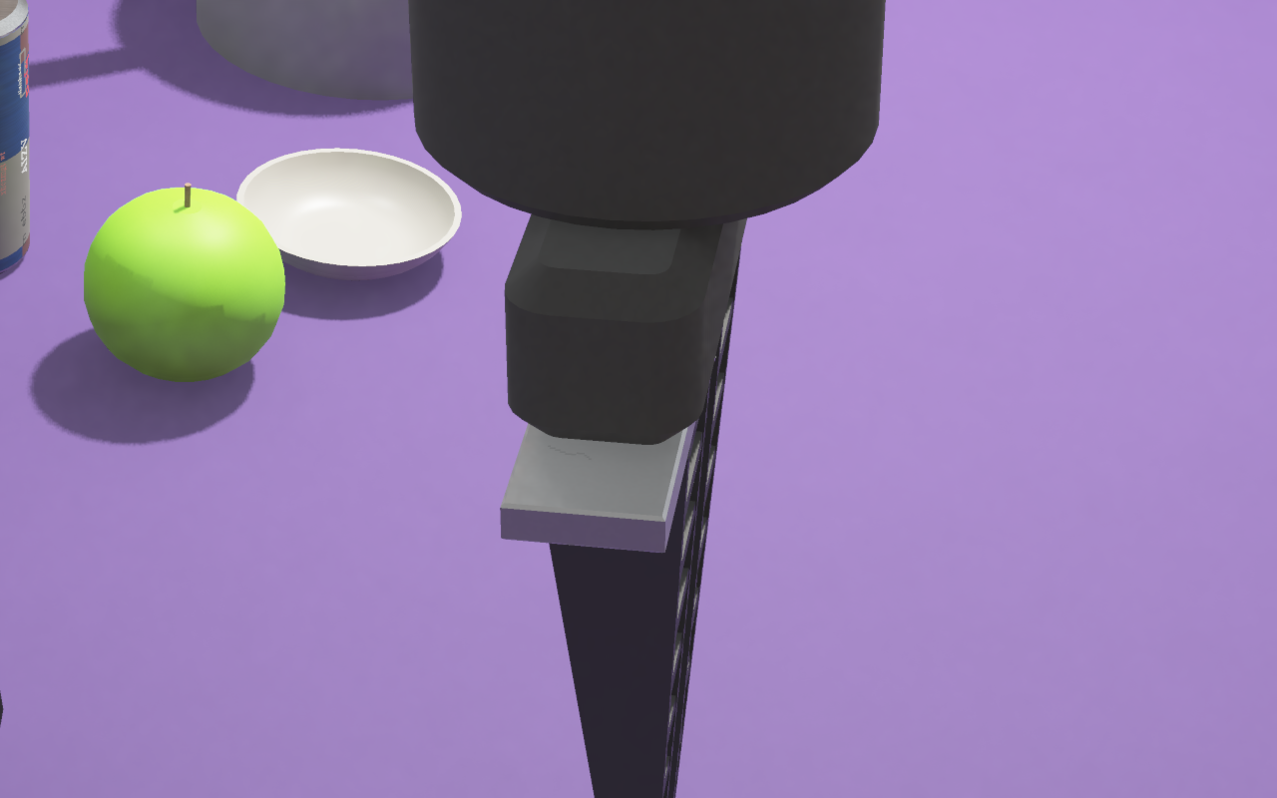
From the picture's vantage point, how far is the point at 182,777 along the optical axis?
2.976ft

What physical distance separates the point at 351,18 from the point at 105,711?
46.1cm

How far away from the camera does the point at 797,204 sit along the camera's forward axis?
4.190 feet

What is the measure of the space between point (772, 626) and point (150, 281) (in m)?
0.281

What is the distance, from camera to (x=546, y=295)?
13.84 inches

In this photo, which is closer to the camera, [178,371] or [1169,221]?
[178,371]

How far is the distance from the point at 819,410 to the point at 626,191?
78.7cm

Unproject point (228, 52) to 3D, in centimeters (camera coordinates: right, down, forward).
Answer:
(-20.5, -17.3, 131.9)

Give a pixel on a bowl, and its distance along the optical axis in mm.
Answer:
(351, 211), 1213 mm

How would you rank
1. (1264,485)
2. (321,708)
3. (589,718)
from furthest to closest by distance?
(1264,485) → (321,708) → (589,718)

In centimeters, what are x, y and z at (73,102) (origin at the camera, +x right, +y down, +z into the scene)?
(-27.2, -14.3, 127.0)

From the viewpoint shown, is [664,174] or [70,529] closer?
[664,174]

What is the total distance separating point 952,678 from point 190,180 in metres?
0.448

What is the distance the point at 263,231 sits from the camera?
1.079 m

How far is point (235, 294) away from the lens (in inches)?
41.55

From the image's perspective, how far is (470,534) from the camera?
1037 millimetres

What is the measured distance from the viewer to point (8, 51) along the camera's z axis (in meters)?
1.081

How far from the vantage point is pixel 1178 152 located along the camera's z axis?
137.1 cm
